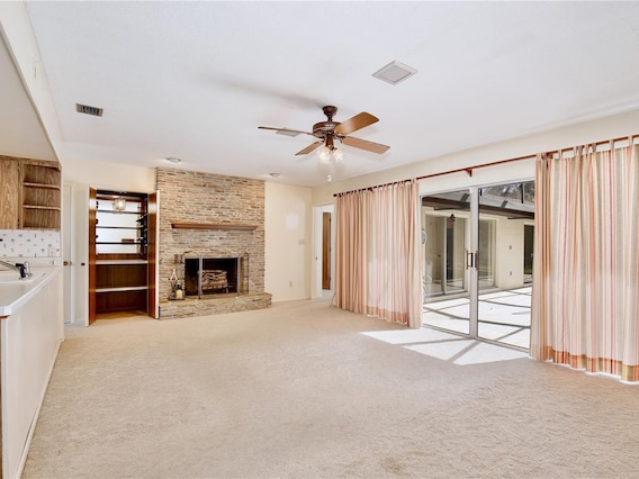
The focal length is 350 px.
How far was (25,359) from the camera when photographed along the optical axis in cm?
211

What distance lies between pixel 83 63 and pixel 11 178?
2369 mm

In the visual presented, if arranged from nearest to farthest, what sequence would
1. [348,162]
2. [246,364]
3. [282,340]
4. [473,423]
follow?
[473,423], [246,364], [282,340], [348,162]

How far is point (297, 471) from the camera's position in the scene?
189 cm

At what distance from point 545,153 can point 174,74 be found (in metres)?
3.69

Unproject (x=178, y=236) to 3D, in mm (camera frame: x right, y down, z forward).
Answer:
(-2461, -49, 6238)

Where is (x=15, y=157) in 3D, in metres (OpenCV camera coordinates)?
(-3.37, -0.91, 4.04)

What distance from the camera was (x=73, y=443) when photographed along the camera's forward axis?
2.20 metres

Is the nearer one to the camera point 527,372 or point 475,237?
point 527,372

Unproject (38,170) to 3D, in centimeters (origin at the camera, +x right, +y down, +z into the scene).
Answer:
(-332, -82, 430)

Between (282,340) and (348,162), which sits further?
(348,162)

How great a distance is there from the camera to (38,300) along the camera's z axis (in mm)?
2689

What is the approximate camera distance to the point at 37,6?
6.53ft

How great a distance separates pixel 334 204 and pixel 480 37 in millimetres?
4927

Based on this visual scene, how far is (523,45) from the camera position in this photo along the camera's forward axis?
87.7 inches

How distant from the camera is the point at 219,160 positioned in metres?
5.49

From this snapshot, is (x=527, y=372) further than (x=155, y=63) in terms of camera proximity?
Yes

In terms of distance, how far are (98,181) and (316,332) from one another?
13.9 ft

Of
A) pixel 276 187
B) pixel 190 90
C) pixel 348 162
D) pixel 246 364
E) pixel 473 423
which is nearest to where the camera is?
pixel 473 423

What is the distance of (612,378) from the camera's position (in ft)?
10.2

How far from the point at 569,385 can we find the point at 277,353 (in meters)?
2.82

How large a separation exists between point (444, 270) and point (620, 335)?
3.08 m

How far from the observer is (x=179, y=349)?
412 centimetres
